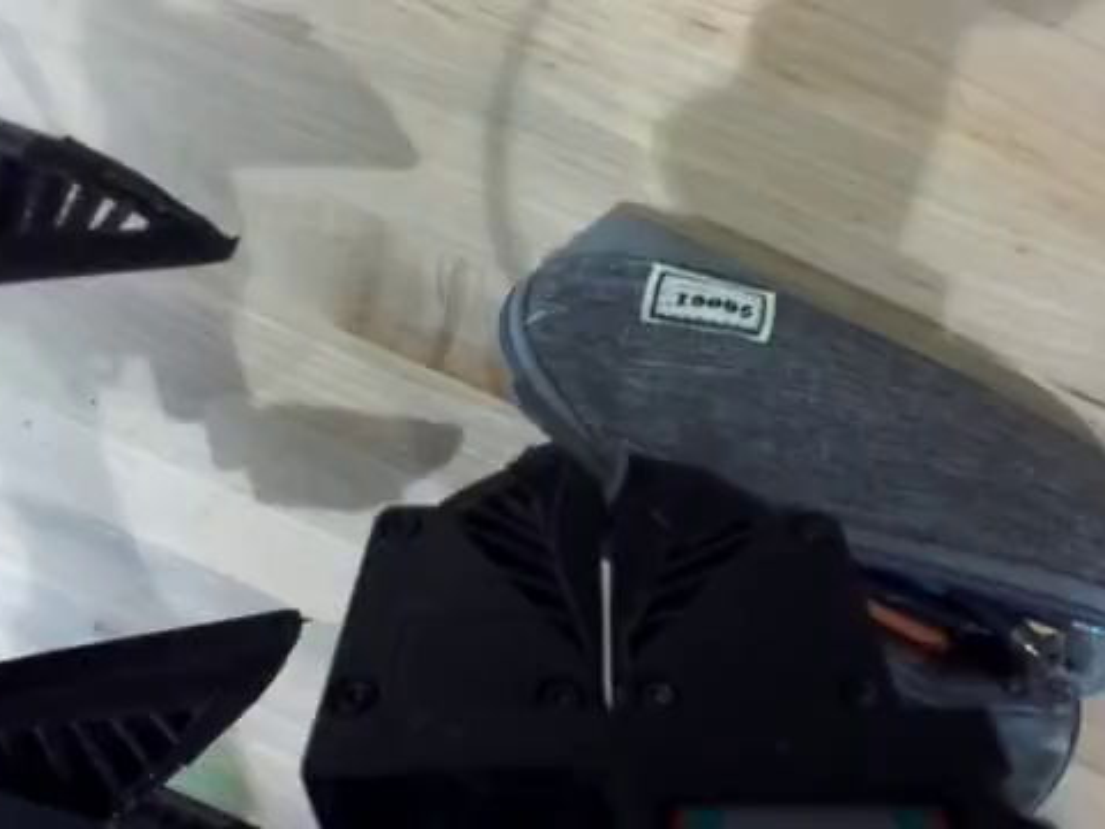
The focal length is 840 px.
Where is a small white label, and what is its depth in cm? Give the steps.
Position in the image: (707, 305)
Edges: (646, 291), (775, 314)
Size in the image = sqrt((775 - 646)**2 + (314 - 291)**2) = 131 px
Physical size ~ 3.7 cm
Depth = focal length * physical size / size in the image = 840 * 3.7 / 131 = 23.7 cm
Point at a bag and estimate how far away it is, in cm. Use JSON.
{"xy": [892, 438], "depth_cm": 22.7}
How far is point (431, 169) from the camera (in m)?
0.285
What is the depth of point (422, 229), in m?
0.294
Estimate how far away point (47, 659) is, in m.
0.203
